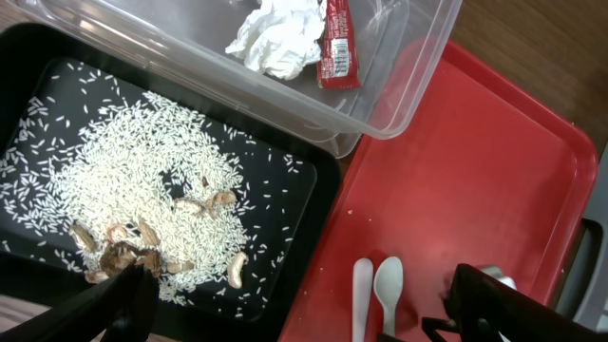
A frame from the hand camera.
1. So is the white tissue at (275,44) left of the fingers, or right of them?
left
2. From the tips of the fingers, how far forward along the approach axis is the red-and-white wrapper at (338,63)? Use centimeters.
22.4
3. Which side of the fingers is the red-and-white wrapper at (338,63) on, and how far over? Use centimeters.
3.1 to the right
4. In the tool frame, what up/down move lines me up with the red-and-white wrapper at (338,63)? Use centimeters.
3.8 up
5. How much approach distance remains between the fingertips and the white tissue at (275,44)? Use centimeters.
21.0
